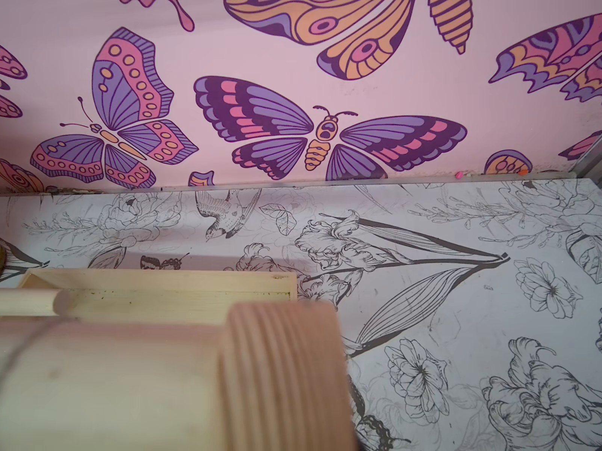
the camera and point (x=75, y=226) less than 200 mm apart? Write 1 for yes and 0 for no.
0

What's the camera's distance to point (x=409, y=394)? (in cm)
24.7 cm

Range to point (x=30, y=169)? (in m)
0.403 m

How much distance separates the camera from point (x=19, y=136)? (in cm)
35.9 cm

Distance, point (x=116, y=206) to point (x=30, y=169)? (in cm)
18.4 cm

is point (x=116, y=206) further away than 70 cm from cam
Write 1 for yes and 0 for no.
0

